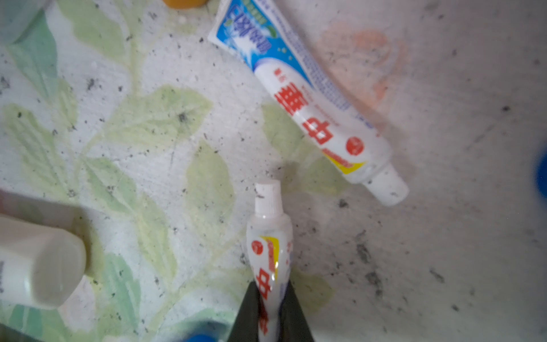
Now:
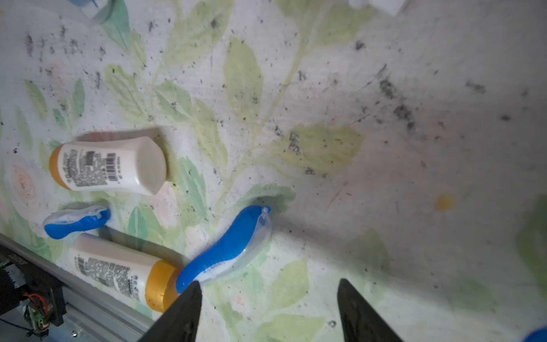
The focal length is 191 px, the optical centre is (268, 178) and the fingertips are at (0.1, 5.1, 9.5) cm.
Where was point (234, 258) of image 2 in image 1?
out of view
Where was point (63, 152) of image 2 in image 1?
out of view
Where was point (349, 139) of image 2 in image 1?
[319, 289]
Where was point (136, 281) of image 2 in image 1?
out of view
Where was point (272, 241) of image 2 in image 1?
out of view
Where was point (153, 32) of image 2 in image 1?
[93, 93]
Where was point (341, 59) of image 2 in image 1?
[323, 210]
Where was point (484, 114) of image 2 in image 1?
[441, 302]
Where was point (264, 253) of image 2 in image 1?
out of view
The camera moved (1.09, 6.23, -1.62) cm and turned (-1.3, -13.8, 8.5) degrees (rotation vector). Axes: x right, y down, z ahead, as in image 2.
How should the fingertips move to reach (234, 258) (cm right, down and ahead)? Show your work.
Match in image 1: out of view, so can't triangulate
Depth by eye: about 12.2 cm
Right of the camera: about -2.1 cm
Down from the camera: about 4.8 cm
Offset = (right, down, depth) - fingertips = (-2.1, 4.8, 12.2) - (0.1, 5.1, 9.5) = (-2.2, -0.3, 2.7) cm
Between the fingers? no
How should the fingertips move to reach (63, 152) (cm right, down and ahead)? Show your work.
Match in image 1: out of view, so can't triangulate
Depth by eye: about 16.0 cm
Right of the camera = (x - centre x) * depth / focal length = (63 - 268) * 16.0 / 191 = -17.2 cm
Down from the camera = (y - centre y) * depth / focal length = (152 - 178) * 16.0 / 191 = -2.2 cm
Offset = (right, down, depth) - fingertips = (-17.2, -2.2, 16.0) - (0.1, 5.1, 9.5) = (-17.3, -7.3, 6.5) cm
Between the fingers? no
